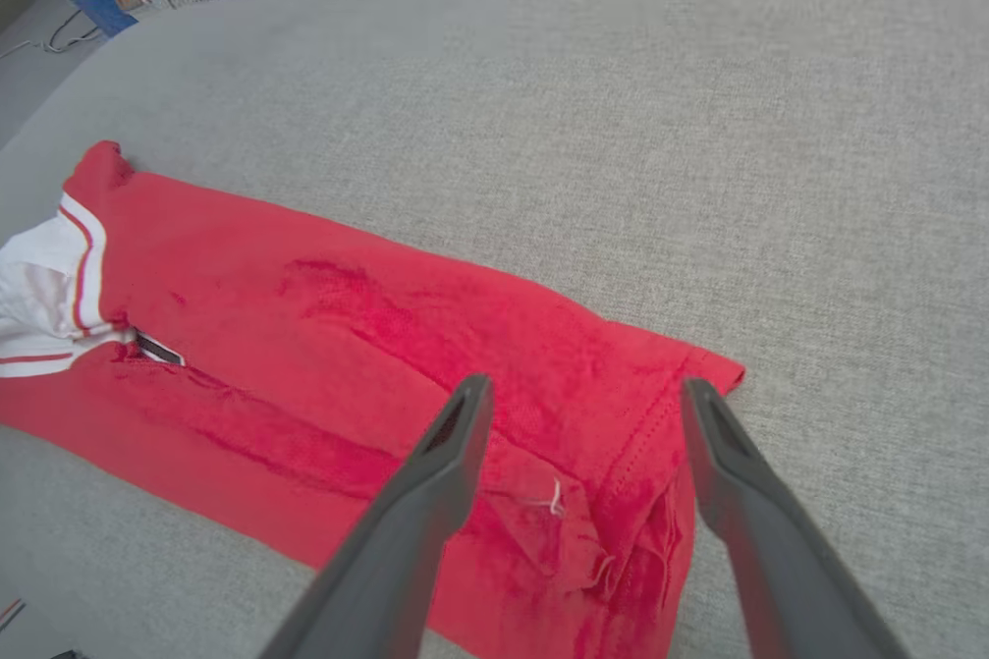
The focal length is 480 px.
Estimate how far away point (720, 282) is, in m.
0.184
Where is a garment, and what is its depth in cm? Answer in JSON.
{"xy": [327, 326], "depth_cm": 20.5}
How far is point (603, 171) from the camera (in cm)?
21.8
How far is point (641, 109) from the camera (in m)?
0.230
